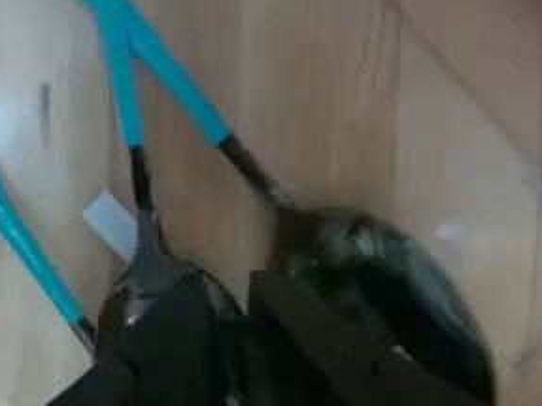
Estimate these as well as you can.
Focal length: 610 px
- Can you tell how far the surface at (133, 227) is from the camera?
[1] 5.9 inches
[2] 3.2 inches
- 1
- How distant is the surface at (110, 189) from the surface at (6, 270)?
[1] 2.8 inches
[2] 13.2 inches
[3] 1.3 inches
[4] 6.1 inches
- 3
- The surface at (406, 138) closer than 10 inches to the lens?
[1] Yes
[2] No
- 1
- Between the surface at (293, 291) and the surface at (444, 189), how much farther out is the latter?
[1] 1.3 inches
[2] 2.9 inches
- 2
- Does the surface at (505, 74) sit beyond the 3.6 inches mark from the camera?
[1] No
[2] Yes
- 2
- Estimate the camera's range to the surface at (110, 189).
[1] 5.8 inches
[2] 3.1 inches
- 1
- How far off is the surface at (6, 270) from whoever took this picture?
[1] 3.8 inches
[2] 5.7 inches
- 2
